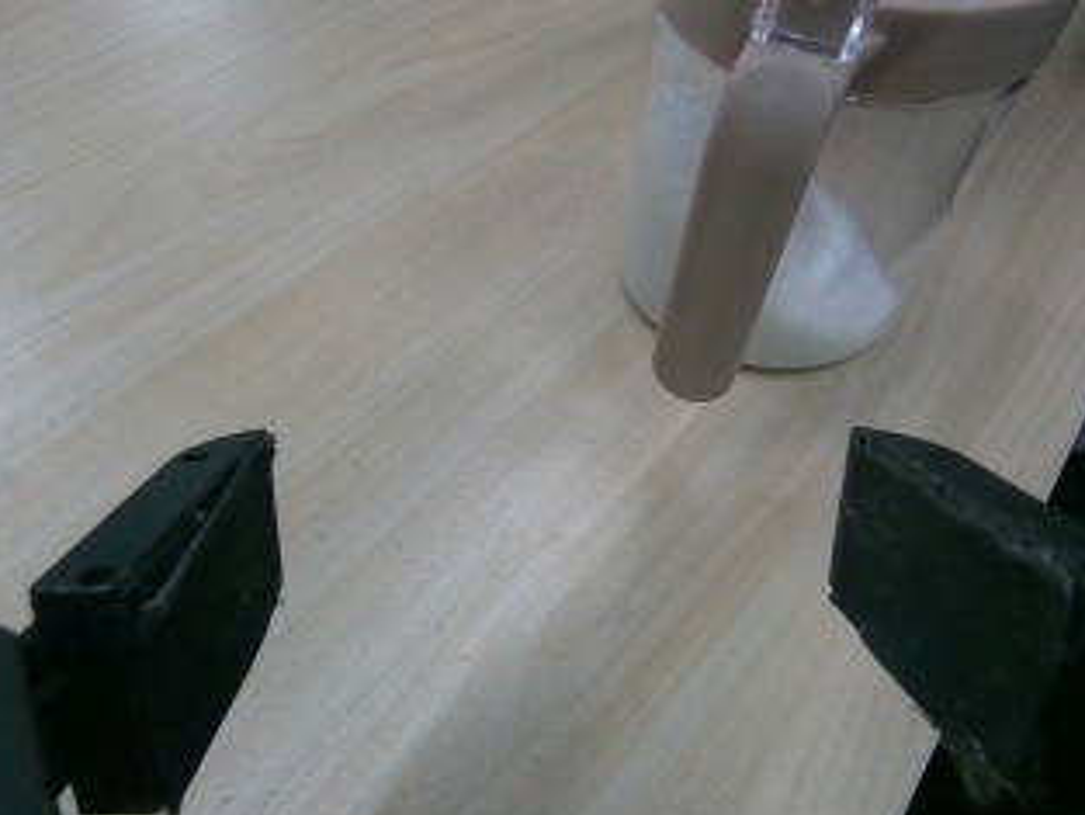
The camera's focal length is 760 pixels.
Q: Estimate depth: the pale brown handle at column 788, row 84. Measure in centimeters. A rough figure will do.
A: 12
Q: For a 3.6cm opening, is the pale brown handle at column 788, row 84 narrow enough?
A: yes
